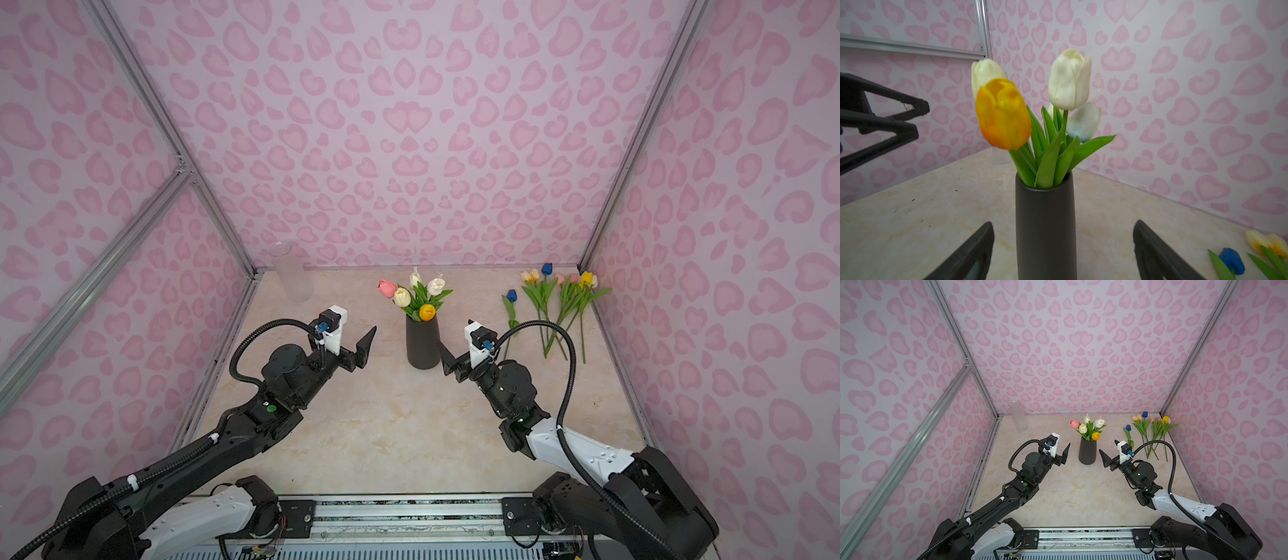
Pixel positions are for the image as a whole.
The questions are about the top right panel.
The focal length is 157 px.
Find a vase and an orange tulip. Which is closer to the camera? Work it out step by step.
Vase: pixel (1046, 230), depth ≈ 17.8 cm
Orange tulip: pixel (1002, 114), depth ≈ 9.1 cm
Comparison: 9.1 < 17.8
Closer: orange tulip
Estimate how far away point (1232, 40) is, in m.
0.345
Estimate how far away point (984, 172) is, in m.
0.577
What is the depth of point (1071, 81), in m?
0.120
